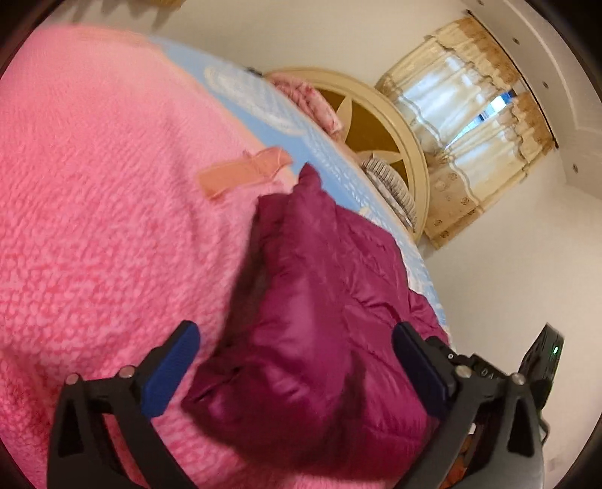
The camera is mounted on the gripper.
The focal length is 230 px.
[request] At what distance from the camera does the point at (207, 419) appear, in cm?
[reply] That's 8.2cm.
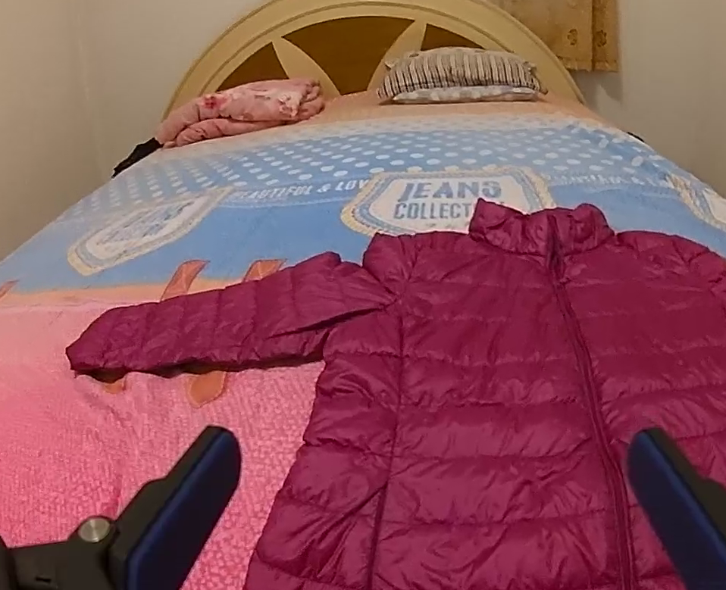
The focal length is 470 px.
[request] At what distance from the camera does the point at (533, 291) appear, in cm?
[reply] That's 45.2cm.
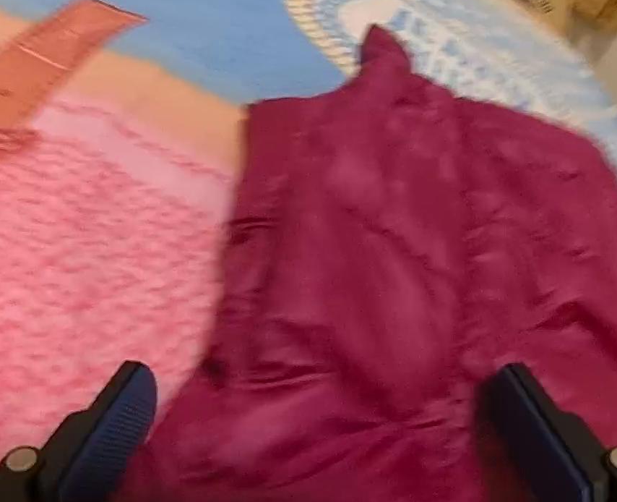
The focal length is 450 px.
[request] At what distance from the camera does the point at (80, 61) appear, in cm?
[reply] That's 17.5cm.
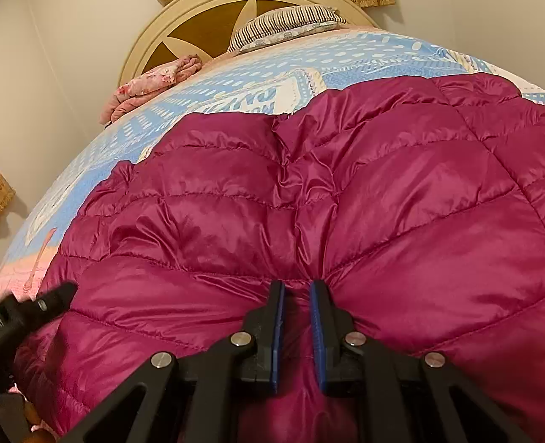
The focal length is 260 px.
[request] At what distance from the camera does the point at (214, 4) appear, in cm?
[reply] That's 114.4cm.
